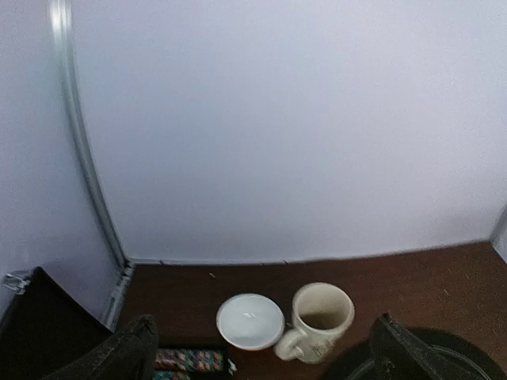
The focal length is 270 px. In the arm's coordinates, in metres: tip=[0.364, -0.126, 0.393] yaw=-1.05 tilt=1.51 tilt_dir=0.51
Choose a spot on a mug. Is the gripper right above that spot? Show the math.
Mug: pixel (322, 308)
Spot straight below the gripper: below the picture
Offset right in the picture ≈ 0.109 m
Offset up in the picture ≈ 0.213 m
Picture right, in the arm's axes = (cos(yaw), sin(yaw)) = (cos(-1.05), sin(-1.05)) = (0.498, -0.867)
Picture up, in the arm's axes = (-sin(yaw), cos(yaw)) = (0.867, 0.498)
Move = offset right × picture right + offset up × picture up = 0.109 × (0.498, -0.867) + 0.213 × (0.867, 0.498) = (0.239, 0.012) m
Goal = tip + move = (0.364, -0.126) + (0.239, 0.012) = (0.603, -0.114) m
Length of the move = √(0.239² + 0.012²) = 0.239 m
Lined up (within 0.02 m)? 0.239 ≥ 0.02, so no
